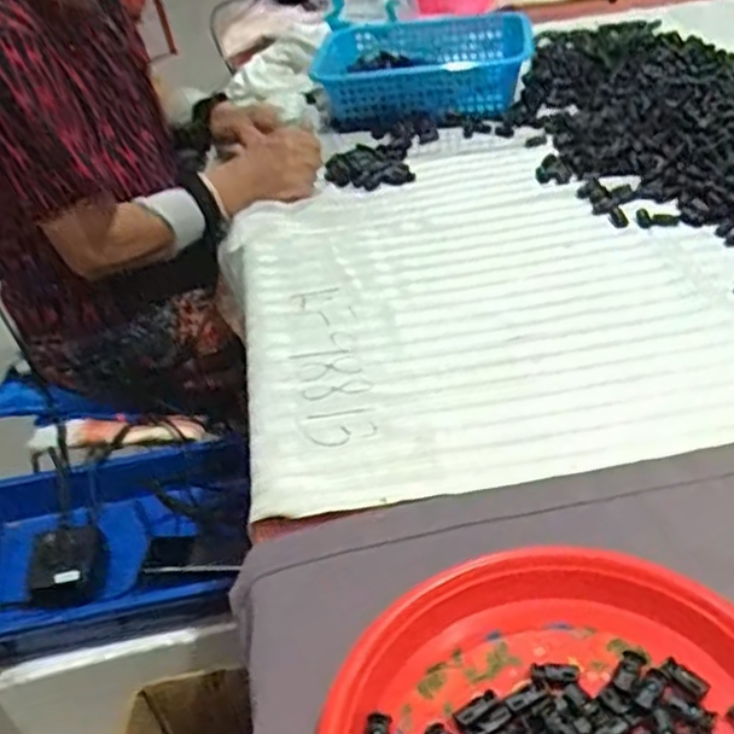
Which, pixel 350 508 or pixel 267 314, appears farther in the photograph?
pixel 267 314

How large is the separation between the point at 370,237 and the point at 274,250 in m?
0.105

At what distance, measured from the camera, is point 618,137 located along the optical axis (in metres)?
0.976

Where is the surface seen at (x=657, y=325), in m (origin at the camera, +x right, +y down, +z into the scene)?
(0.257, -0.037, 0.721)

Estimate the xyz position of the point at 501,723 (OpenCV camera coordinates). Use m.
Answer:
(0.073, 0.193, 0.430)

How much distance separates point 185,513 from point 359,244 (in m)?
0.406

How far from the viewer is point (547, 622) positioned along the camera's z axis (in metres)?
0.485

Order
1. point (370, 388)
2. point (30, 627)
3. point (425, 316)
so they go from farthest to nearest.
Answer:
point (30, 627) > point (425, 316) > point (370, 388)

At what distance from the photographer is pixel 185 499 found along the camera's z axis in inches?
41.18

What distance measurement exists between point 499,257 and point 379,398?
0.249 meters

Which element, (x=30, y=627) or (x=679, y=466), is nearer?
(x=679, y=466)

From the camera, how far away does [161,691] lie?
0.763 meters

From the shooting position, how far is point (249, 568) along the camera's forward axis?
0.559 meters

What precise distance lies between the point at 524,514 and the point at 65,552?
2.059 ft

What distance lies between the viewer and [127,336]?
1044 millimetres

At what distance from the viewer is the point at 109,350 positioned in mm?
1057

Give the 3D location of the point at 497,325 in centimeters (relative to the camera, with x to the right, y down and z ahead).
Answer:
(12.0, -3.8, 75.4)

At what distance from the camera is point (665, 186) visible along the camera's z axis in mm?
897

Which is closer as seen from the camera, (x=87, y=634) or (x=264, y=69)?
(x=87, y=634)

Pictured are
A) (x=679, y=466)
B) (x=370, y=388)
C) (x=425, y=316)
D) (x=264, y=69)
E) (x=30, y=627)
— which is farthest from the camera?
(x=264, y=69)

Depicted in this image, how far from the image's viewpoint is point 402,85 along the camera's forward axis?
1.148 m

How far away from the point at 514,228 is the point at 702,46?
1.663 feet

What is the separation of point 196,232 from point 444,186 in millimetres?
303
